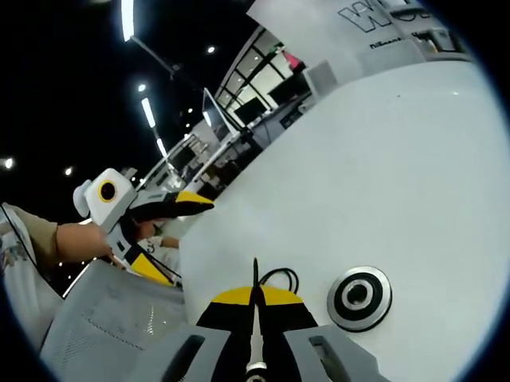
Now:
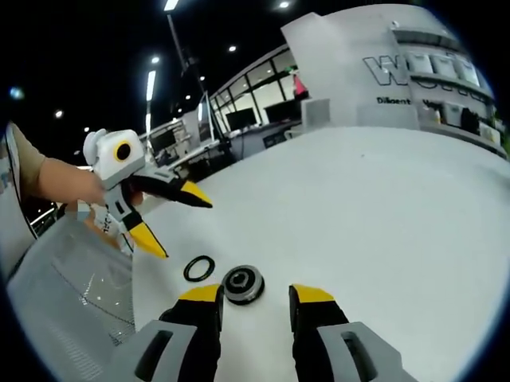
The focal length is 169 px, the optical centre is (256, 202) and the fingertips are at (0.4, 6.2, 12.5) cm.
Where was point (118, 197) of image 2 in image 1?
[118, 237]
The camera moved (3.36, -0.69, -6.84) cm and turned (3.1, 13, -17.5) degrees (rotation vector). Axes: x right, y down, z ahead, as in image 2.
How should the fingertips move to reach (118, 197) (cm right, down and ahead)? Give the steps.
In image 1: (118, 237)
Lens distortion: too large to triangulate
Depth by eye ≈ 16.5 cm
Right of the camera ≈ -18.0 cm
Down from the camera ≈ -0.7 cm
Offset = (right, down, depth) − fingertips = (-18.0, -0.7, 16.5) − (0.4, 6.2, 12.5) = (-18.4, -6.9, 4.0) cm
Would the fingertips close on that exact spot? no
